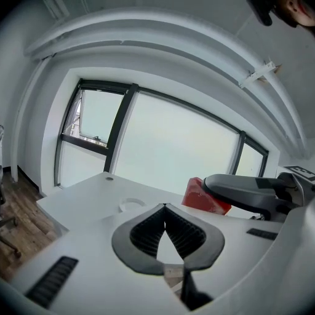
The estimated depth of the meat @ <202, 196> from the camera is 0.099 m.
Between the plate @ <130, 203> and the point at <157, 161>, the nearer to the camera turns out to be the plate @ <130, 203>.
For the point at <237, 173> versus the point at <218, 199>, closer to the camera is the point at <218, 199>.
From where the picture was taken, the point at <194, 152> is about 1.122 m away.
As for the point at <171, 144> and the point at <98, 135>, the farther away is the point at <98, 135>.
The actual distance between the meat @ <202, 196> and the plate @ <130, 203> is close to 0.459 m.
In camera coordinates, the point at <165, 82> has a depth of 0.788 m.
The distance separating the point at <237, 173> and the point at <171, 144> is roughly 1.192 m.
